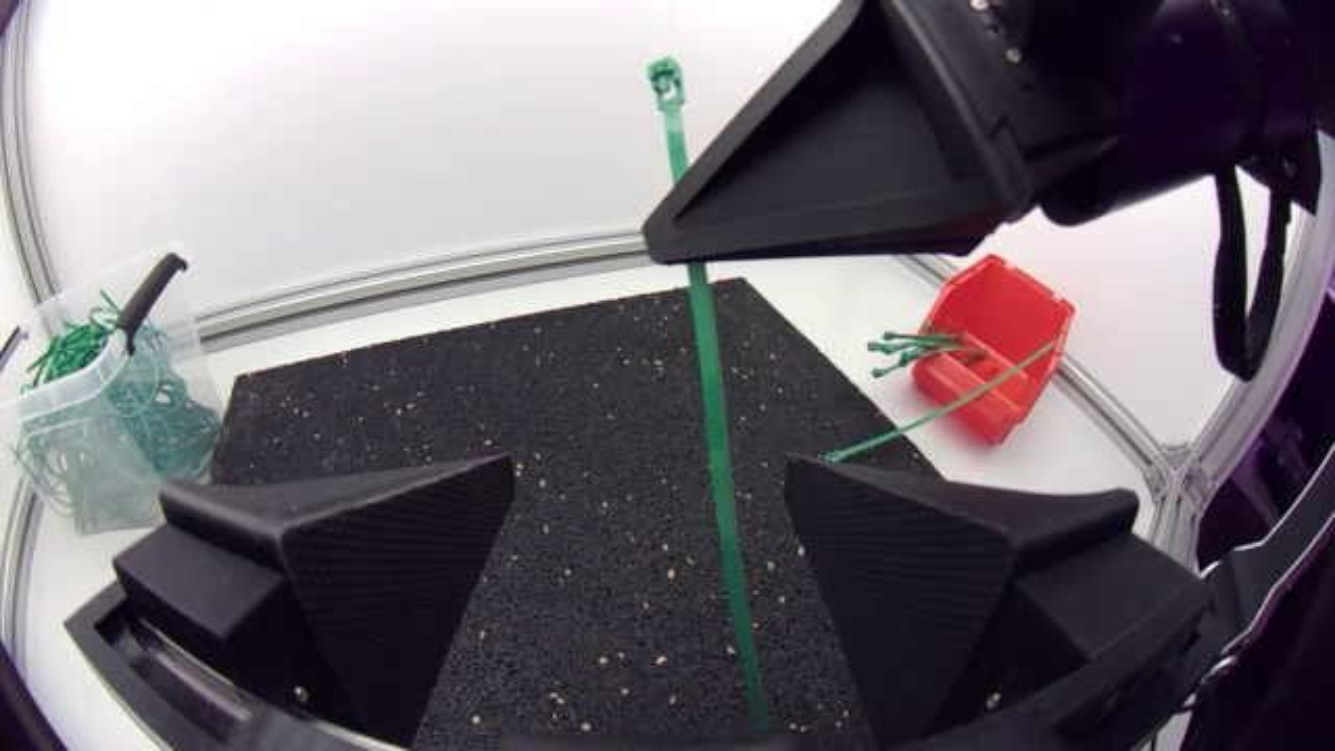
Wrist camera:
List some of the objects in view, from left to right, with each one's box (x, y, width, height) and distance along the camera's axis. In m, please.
- black rubber mat: [215, 280, 678, 469], 0.250 m
- red plastic bin: [912, 257, 162, 185], 0.490 m

